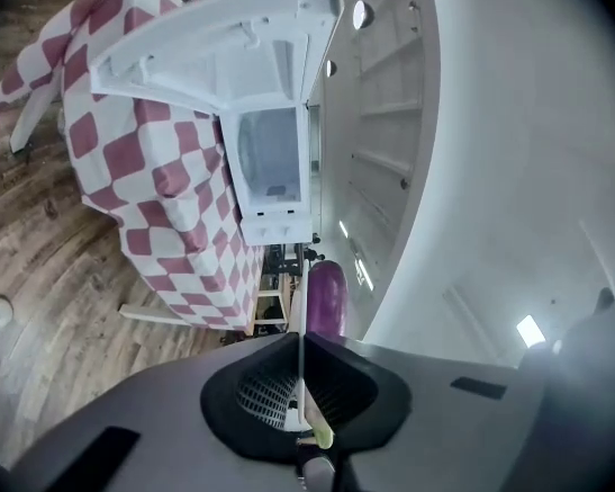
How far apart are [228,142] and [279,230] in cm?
31.7

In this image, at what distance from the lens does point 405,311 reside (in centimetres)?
274.7

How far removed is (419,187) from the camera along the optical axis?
4.798 ft

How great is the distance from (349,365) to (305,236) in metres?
0.541

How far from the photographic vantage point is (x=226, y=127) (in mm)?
392

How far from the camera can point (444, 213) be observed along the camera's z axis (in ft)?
5.230

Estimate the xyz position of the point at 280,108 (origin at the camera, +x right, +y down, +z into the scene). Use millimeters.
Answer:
(-71, -384, 397)

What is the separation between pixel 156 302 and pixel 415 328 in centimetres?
429.2

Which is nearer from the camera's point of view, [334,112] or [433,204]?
[433,204]

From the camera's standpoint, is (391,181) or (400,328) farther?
(391,181)

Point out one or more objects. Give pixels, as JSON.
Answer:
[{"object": "microwave", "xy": [271, 167]}]

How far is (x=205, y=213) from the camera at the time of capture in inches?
13.55

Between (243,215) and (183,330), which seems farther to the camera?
(183,330)

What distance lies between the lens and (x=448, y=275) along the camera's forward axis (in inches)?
88.13

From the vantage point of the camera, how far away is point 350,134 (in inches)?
196.12

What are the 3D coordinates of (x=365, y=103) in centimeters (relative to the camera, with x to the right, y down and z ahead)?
(184.5, -439.9, 424.4)

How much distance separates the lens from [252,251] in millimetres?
724

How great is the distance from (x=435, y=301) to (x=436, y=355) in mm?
1066
